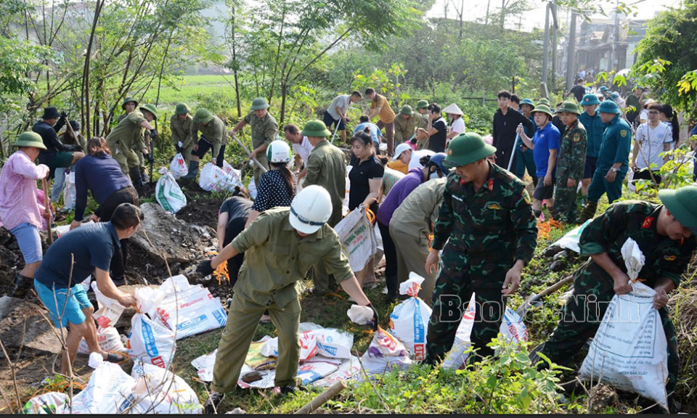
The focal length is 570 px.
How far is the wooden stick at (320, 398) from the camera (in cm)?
335.7
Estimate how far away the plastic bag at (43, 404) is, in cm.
326.8
